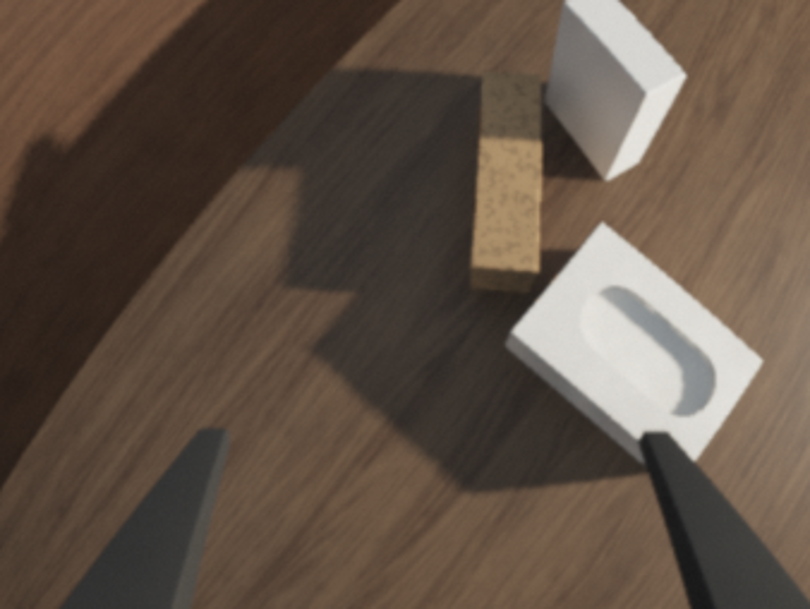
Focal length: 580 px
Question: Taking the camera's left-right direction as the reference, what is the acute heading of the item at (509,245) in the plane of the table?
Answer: 84°

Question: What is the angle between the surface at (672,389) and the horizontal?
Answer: 0°

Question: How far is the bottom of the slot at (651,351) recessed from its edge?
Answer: 0.3 in

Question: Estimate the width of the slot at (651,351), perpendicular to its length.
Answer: 1.3 in

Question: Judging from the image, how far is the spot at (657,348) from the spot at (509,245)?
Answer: 3.3 in

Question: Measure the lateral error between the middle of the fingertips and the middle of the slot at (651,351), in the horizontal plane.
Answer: 3.8 in

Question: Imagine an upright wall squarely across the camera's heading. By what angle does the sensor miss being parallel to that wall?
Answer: 76°

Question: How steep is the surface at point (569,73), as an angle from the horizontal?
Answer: 90°

